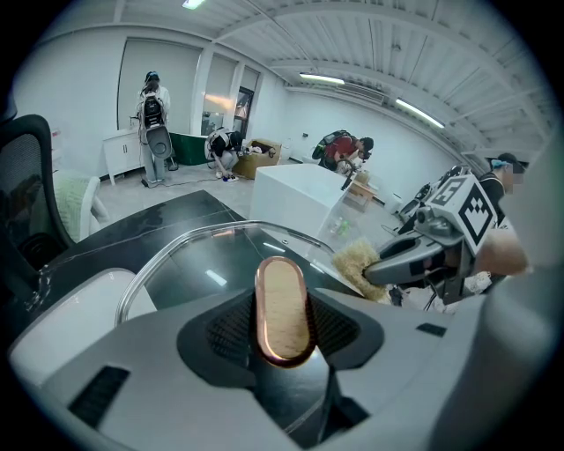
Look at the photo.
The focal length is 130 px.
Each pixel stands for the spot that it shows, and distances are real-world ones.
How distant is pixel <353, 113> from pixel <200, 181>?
Approx. 429.2 cm.
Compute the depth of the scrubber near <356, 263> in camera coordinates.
Approx. 15.0 cm.
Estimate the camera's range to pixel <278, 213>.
Approx. 113.7 cm.
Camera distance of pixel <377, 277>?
Approx. 13.4 cm.
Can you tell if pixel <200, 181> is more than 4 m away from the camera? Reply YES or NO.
NO.
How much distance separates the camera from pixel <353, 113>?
Approx. 282.7 cm.
